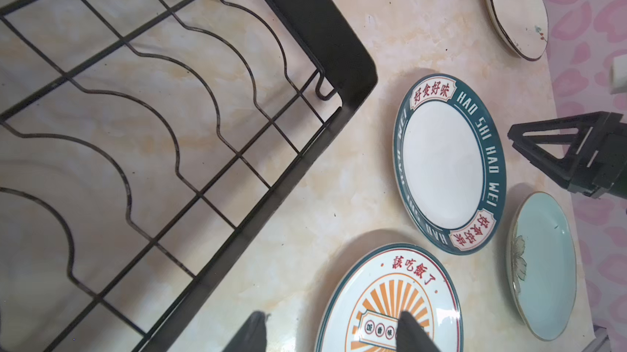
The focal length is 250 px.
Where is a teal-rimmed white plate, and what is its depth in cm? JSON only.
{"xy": [447, 150], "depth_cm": 32.2}
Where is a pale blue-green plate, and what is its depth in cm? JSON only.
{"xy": [541, 259], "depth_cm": 38.7}
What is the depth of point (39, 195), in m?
0.137
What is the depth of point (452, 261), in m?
0.303
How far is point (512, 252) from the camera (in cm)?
34.4
